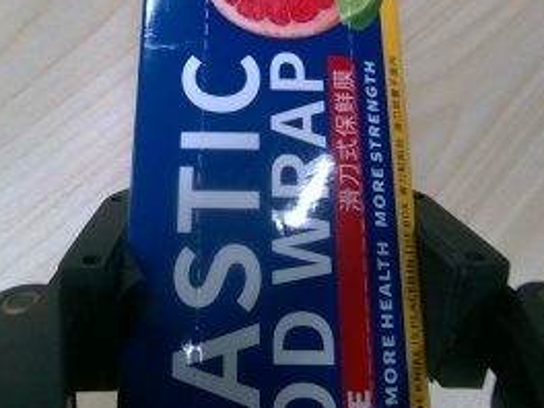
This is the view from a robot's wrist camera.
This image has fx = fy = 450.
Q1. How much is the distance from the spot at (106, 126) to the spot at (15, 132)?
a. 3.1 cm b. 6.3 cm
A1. a. 3.1 cm

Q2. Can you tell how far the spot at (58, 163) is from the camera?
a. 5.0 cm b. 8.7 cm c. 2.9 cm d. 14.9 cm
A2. d. 14.9 cm

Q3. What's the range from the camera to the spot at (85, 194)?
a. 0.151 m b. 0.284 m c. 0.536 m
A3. a. 0.151 m

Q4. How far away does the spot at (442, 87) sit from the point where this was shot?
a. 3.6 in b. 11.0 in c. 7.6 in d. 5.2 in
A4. c. 7.6 in

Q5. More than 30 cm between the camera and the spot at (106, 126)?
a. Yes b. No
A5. b. No

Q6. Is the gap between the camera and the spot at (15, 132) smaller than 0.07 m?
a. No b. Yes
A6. a. No

